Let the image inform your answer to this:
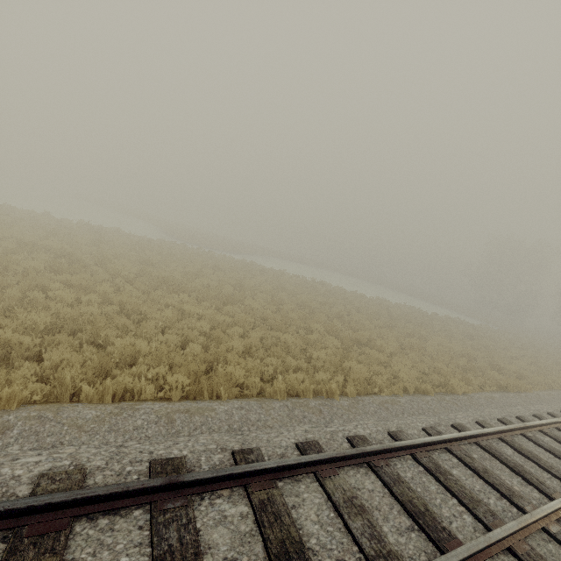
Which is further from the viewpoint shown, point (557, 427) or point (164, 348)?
point (557, 427)

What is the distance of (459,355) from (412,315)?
9.53m

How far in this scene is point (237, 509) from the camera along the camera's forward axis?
3.23 meters

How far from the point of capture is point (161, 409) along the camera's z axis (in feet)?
15.4

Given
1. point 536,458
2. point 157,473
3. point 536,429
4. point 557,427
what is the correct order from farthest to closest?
point 557,427 → point 536,429 → point 536,458 → point 157,473

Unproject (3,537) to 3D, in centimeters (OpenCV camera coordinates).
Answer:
(-240, 223, 243)

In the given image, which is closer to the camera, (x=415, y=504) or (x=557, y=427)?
(x=415, y=504)

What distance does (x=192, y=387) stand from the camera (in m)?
5.74

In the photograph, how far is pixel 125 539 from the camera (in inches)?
105

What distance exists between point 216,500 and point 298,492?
1.08m

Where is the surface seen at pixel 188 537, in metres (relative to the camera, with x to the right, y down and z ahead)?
(-0.91, 2.54, 2.77)

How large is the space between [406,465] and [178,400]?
4.31 meters

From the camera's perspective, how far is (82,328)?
284 inches

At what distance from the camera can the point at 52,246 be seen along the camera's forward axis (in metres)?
13.0

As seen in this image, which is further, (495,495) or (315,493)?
(495,495)

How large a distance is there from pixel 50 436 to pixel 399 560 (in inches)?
177

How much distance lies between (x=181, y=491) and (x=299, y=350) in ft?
21.6

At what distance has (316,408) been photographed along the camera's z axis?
600 centimetres

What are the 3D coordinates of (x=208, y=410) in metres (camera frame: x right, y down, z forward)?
(-1.28, 2.30, 4.96)

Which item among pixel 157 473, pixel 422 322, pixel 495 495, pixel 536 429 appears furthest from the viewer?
pixel 422 322

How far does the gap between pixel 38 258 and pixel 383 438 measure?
1305 centimetres

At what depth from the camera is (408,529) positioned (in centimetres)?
360

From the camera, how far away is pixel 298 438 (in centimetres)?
468
